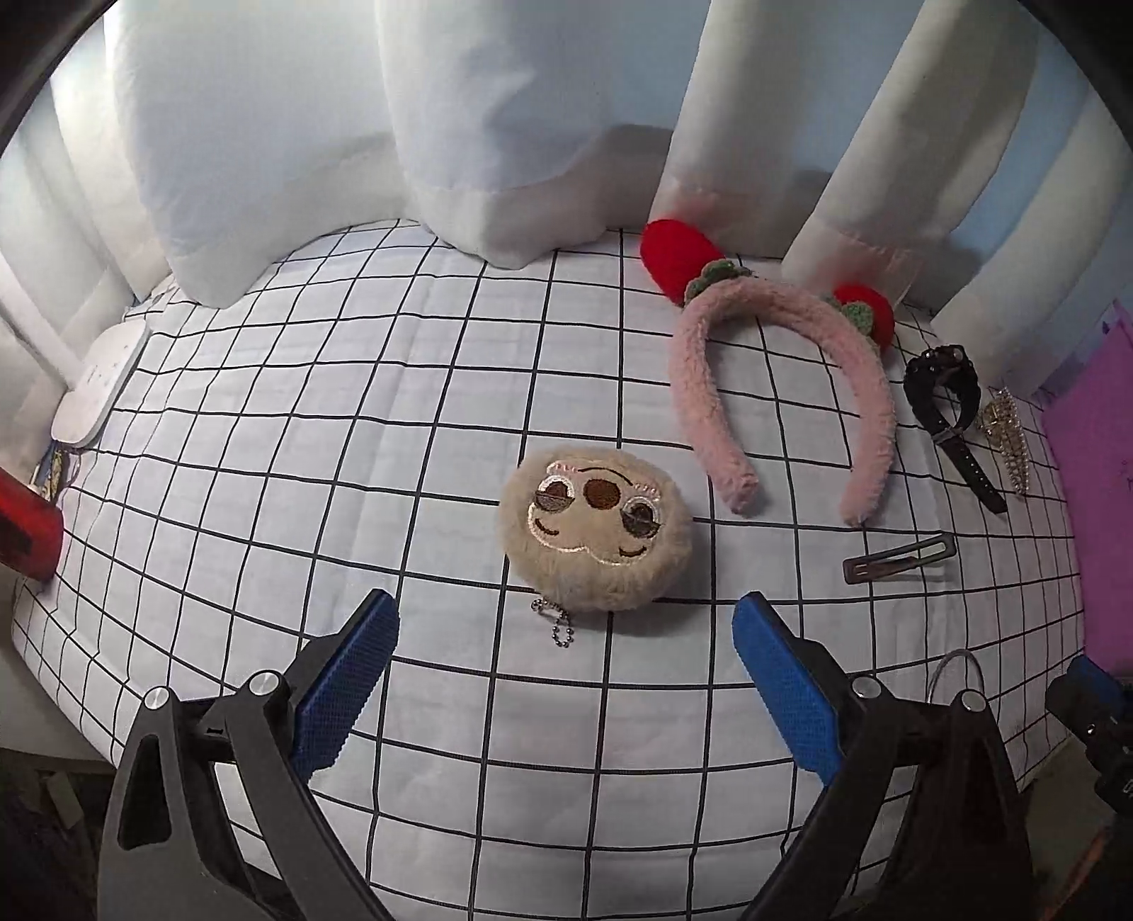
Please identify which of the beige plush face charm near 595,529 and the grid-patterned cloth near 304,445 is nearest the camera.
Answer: The beige plush face charm, I think.
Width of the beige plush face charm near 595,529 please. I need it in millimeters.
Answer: The beige plush face charm near 595,529: about 72 millimeters.
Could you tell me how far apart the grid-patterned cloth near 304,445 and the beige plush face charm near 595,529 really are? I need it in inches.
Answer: Looks like 6.6 inches.
